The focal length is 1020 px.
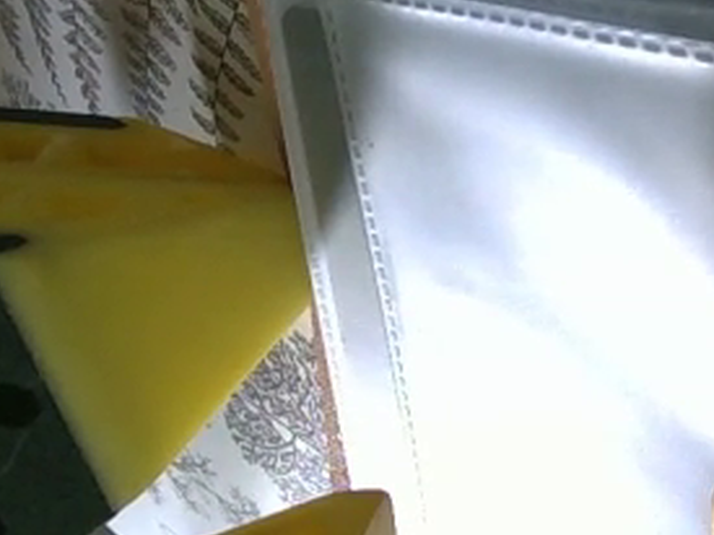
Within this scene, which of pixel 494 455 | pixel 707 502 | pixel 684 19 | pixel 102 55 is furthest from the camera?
pixel 102 55

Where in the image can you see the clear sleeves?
[593, 232]

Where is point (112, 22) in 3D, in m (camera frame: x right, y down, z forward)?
(-0.039, -0.040, 0.171)

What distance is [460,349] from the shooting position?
4.42 inches

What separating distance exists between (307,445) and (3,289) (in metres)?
0.079

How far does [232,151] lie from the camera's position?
0.159m

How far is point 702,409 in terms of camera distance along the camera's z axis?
0.089 metres

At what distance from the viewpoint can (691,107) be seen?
0.075m

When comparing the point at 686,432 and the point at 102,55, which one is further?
the point at 102,55

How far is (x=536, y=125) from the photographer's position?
0.088 meters

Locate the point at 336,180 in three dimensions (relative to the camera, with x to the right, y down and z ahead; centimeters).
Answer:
(-0.2, -1.0, 11.5)

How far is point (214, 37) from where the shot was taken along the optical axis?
14.8 centimetres

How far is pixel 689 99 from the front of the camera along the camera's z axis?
75mm

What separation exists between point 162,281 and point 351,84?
3.7cm

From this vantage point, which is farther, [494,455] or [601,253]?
[494,455]

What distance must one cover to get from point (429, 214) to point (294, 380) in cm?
7.9

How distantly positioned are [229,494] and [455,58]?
0.509 feet

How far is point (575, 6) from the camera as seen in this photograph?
0.080 m
